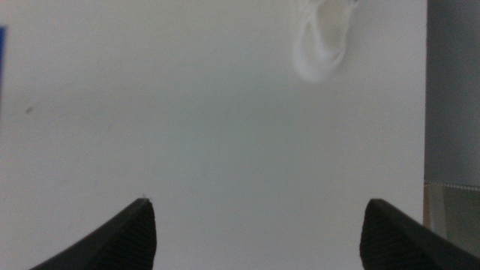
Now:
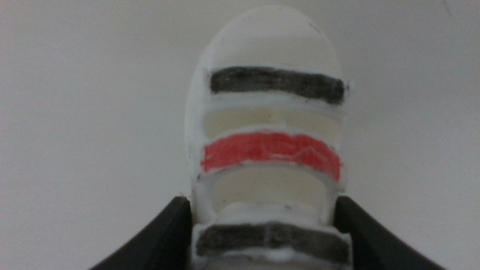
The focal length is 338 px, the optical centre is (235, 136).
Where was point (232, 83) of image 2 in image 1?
out of view
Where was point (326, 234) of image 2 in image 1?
on the gripper
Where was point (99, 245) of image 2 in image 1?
[215, 45]
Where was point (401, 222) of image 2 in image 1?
[359, 35]
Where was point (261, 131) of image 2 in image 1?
out of view
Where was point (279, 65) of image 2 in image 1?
out of view
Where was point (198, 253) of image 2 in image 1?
moved
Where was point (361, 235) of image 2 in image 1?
on the gripper
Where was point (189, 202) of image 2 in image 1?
on the gripper
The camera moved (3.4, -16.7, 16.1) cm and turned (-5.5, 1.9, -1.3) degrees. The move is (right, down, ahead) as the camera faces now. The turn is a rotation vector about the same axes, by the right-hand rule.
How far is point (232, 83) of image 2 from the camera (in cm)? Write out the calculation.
In image 1: out of view, so can't triangulate
Depth ≈ 9.5 cm
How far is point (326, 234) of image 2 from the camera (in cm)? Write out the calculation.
In image 1: it moves with the camera, so can't triangulate
Depth ≈ 8.4 cm
